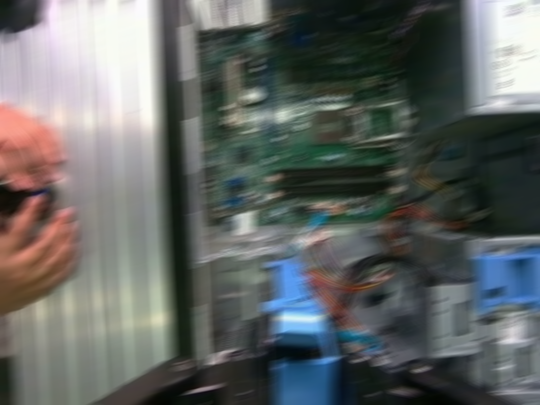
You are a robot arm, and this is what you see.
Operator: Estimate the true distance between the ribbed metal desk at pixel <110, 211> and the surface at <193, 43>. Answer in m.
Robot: ~0.236m
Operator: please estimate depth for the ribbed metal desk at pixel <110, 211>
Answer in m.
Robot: ~0.437m
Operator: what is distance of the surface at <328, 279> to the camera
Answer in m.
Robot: ~0.360m
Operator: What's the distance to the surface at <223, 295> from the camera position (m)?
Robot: ~0.434m
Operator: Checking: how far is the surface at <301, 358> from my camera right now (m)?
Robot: ~0.119m
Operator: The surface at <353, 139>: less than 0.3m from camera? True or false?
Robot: false
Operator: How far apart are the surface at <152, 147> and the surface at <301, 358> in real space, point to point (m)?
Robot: ~0.381m
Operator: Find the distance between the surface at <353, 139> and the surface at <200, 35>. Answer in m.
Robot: ~0.229m
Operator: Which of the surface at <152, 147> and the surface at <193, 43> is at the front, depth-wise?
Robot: the surface at <193, 43>
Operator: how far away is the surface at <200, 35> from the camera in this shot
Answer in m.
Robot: ~0.410m
